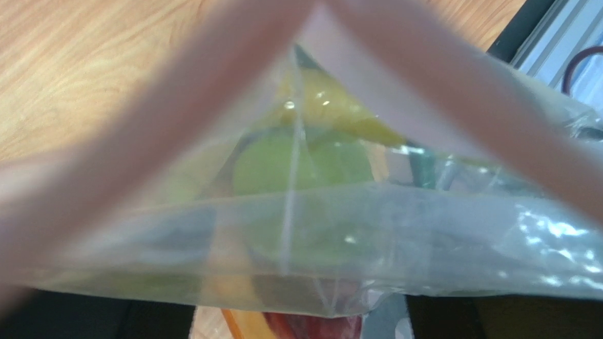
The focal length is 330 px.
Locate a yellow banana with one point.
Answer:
[333,107]

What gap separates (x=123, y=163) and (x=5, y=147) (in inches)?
2.27

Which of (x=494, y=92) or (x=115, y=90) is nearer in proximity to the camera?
(x=115, y=90)

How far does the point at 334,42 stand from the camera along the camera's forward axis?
24.4 cm

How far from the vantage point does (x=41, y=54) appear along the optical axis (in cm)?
18.2

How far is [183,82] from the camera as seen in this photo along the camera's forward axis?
0.683 ft

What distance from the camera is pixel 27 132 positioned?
18.0 centimetres

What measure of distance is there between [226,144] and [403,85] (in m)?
0.147

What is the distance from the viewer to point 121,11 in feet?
0.640

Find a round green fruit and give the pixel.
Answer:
(303, 165)

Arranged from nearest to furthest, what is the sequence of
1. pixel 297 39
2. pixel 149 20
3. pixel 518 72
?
pixel 149 20
pixel 297 39
pixel 518 72

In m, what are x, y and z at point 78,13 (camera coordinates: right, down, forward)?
(-0.127, -0.089, 0.187)

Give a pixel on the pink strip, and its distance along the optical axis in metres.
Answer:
(449,80), 0.269 metres

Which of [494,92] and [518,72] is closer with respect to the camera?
[494,92]

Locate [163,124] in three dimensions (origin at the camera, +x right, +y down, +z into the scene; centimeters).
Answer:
(-8.4, -2.7, 20.2)

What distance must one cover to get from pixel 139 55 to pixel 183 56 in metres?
0.025

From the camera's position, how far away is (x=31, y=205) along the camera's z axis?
0.575 ft

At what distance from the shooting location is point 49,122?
18.4 centimetres

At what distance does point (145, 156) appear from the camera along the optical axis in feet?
0.645

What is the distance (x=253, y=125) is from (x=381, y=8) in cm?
13.9
